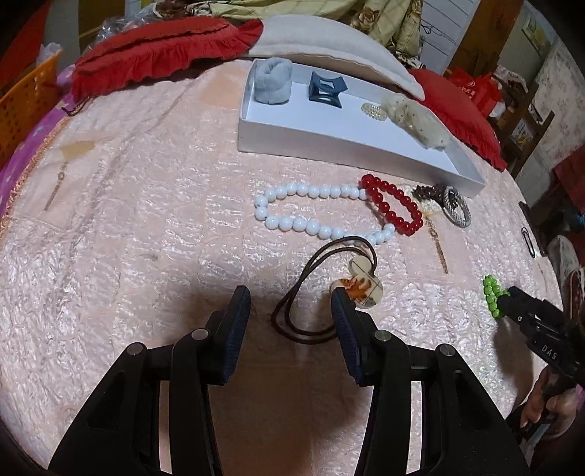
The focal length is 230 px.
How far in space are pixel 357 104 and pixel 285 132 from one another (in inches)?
8.15

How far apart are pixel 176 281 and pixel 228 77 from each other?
0.284 metres

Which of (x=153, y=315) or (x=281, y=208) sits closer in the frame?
(x=153, y=315)

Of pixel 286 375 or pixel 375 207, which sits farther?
pixel 375 207

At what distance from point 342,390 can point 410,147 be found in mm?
301

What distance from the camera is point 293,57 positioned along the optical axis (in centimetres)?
31.7

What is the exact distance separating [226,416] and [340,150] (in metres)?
0.214

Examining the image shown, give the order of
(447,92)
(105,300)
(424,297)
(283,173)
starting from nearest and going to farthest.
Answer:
(105,300) < (424,297) < (283,173) < (447,92)

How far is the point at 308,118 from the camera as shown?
234 mm

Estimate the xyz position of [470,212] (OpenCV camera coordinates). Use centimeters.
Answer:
(24.2, -3.6, 23.0)

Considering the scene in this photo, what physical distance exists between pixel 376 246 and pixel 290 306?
8.3cm

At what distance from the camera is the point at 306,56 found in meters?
0.313

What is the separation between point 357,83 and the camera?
0.299 metres

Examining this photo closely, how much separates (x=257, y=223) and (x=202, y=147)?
95mm

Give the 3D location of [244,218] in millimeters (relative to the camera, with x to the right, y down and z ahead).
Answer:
(-31, -15, 152)

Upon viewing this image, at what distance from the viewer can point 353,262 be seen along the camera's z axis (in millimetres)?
151

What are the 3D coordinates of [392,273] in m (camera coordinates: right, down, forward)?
(0.077, 0.025, 0.155)

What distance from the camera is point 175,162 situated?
0.164 metres

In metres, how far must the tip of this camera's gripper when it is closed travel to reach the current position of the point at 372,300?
0.054

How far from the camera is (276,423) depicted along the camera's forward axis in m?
0.091

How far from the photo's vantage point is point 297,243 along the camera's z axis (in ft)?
0.494

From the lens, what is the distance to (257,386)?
0.101 meters

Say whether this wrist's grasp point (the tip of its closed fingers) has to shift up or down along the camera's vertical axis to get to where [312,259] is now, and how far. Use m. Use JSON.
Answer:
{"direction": "up", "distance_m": 0.022}

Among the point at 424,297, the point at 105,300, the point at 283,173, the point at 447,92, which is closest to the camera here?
the point at 105,300

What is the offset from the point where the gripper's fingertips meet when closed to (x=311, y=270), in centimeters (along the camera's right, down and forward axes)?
(1.4, -1.5, 1.2)

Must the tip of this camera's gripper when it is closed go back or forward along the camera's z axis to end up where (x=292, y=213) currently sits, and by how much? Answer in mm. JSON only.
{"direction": "forward", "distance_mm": 33}

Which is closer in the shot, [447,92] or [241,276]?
[241,276]
